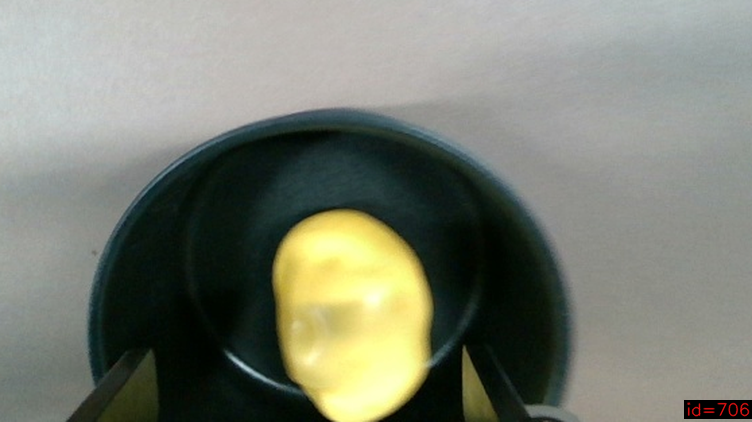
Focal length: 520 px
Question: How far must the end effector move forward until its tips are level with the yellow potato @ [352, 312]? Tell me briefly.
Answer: About 4.3 cm along the axis.

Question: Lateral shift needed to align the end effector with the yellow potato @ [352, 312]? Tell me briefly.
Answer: It's 1.4 cm right.

